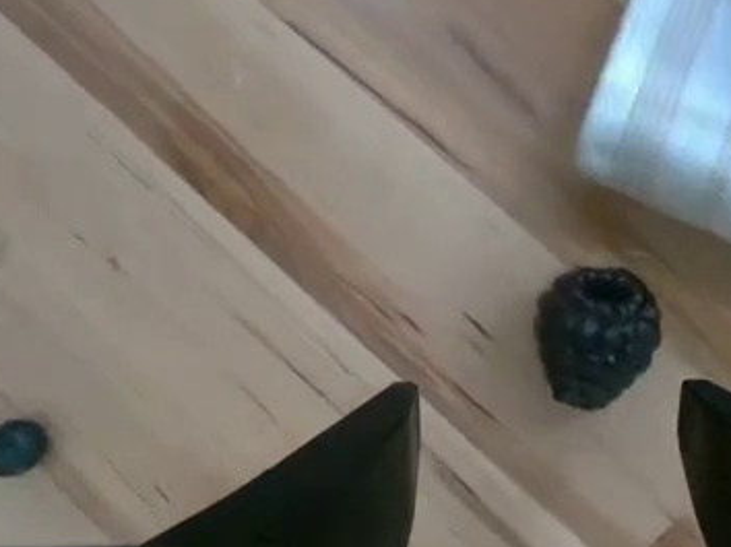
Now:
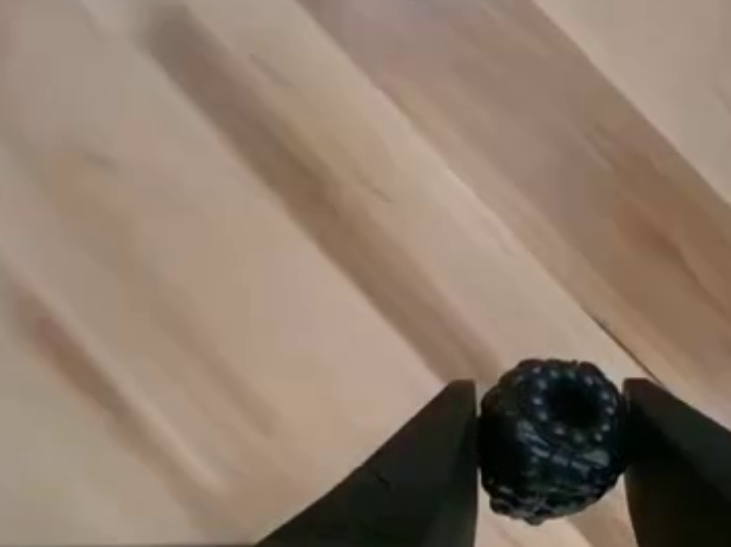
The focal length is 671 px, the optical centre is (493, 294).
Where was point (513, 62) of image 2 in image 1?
out of view
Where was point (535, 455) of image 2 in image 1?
moved
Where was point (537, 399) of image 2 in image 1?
moved
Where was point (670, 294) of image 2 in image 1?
out of view
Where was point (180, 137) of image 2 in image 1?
out of view
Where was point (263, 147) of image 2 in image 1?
out of view
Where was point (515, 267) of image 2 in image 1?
out of view
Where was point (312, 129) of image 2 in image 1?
out of view
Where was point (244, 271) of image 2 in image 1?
out of view
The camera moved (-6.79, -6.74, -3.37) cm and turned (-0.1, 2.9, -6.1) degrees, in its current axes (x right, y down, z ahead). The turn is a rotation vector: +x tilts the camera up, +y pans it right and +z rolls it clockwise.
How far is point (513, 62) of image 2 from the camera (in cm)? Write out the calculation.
Same point in image 1: out of view, so can't triangulate
Depth ≈ 16.6 cm
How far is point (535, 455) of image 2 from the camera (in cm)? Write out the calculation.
Same point in image 1: it moved, so can't triangulate
Depth ≈ 9.1 cm
